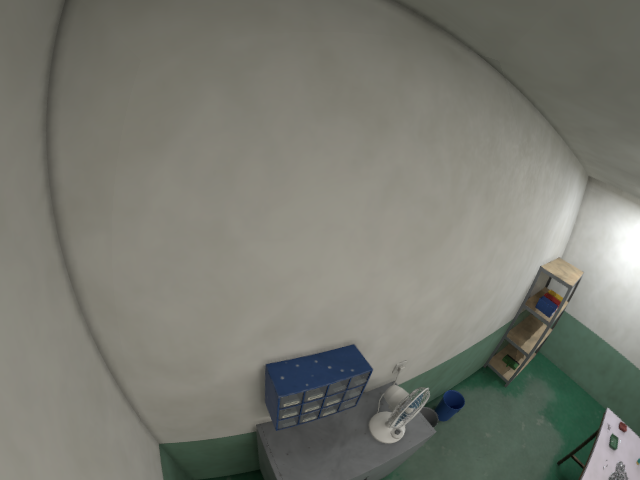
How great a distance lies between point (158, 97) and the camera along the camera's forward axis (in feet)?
1.459

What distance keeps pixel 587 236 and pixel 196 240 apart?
431.0 cm

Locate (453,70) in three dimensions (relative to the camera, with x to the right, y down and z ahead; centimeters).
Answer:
(46.9, -59.5, 71.6)

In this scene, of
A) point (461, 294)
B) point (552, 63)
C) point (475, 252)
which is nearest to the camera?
point (552, 63)

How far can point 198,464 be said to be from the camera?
1.131 m

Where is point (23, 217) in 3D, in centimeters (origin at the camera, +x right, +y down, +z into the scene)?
(-59.6, -4.5, 28.8)

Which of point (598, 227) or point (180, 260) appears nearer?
point (180, 260)

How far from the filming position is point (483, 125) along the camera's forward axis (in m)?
0.885

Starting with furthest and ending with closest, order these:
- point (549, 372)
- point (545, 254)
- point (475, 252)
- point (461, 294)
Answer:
point (549, 372)
point (545, 254)
point (461, 294)
point (475, 252)

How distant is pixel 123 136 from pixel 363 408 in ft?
5.281

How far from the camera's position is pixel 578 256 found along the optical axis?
243.8cm

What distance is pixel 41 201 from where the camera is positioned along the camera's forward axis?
357 millimetres

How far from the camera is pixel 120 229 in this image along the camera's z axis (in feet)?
1.714

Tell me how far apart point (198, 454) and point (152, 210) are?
1.454 metres

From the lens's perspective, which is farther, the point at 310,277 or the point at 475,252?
the point at 475,252

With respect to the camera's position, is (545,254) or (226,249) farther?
(545,254)

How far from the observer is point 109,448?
0.433 metres

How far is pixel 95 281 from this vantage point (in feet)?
1.748

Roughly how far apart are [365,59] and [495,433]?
126.64 inches

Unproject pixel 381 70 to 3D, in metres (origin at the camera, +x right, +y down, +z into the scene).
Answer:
(0.173, -0.476, 0.626)

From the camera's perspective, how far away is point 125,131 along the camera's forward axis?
44.1 centimetres

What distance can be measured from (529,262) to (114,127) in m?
2.757

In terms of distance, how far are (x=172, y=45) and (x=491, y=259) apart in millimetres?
1765
